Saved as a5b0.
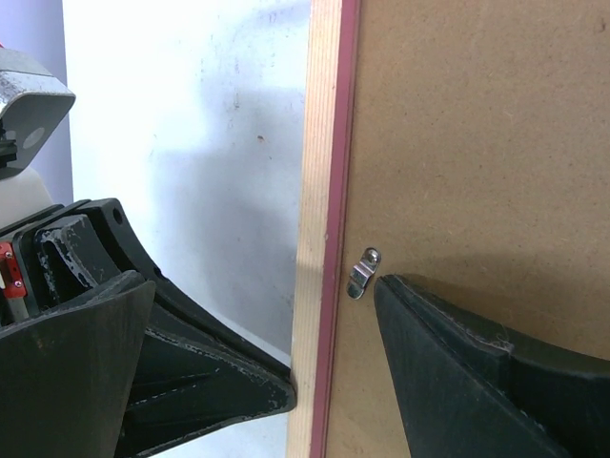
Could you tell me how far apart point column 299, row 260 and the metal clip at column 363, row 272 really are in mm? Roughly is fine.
30
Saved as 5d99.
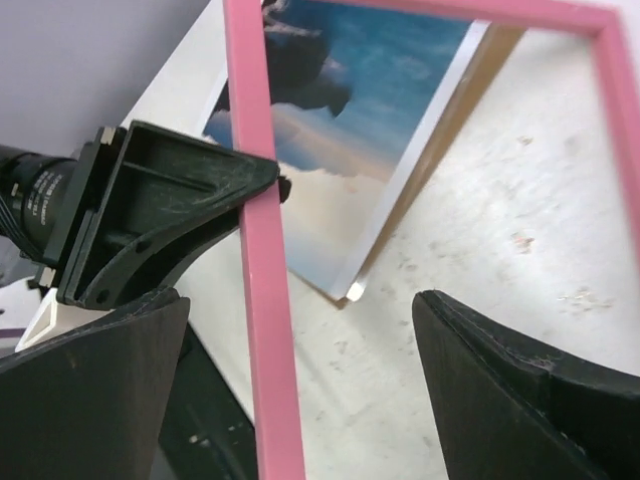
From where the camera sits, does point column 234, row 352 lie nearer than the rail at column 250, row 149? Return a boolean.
false
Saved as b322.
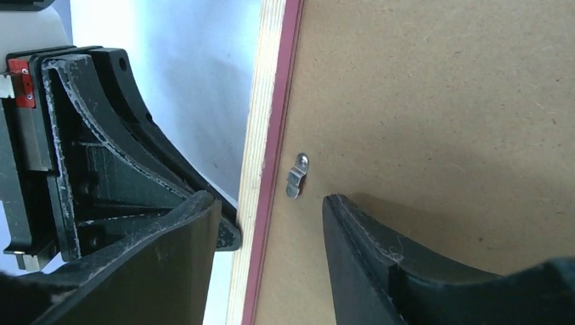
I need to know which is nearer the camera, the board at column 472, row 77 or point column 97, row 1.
board at column 472, row 77
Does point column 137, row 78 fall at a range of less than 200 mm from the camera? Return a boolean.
false
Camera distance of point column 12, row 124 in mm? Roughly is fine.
152
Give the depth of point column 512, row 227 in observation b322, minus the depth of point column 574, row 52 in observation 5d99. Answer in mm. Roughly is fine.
-284
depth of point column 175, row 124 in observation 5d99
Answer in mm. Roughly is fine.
605
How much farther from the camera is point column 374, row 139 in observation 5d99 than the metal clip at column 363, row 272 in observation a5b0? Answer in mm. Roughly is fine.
313
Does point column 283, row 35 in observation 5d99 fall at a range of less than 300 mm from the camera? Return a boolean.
false
